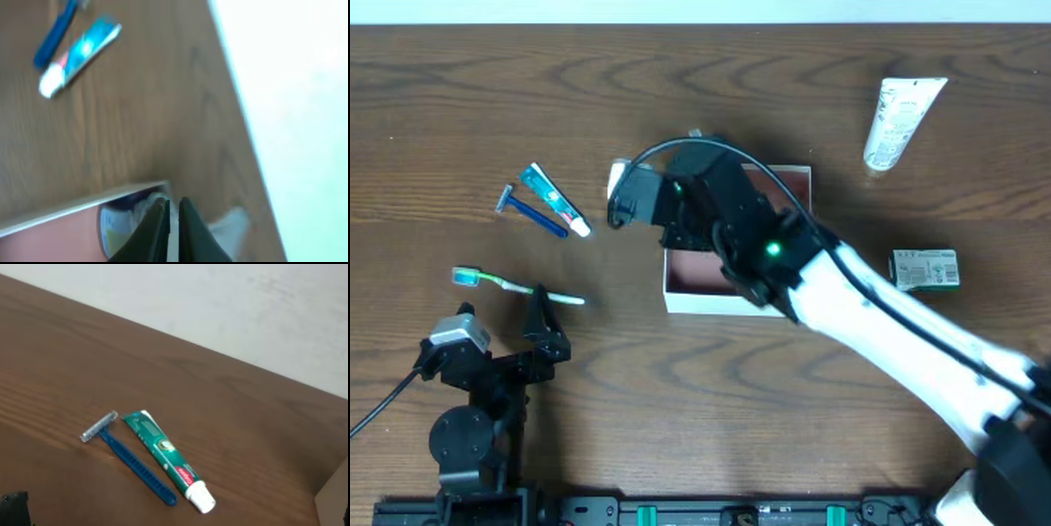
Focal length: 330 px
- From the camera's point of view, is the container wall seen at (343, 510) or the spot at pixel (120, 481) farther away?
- the spot at pixel (120, 481)
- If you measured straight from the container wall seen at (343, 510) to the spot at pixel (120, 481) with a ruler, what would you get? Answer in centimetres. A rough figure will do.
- 25 centimetres
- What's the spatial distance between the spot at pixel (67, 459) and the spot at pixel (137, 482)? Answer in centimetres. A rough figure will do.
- 7 centimetres
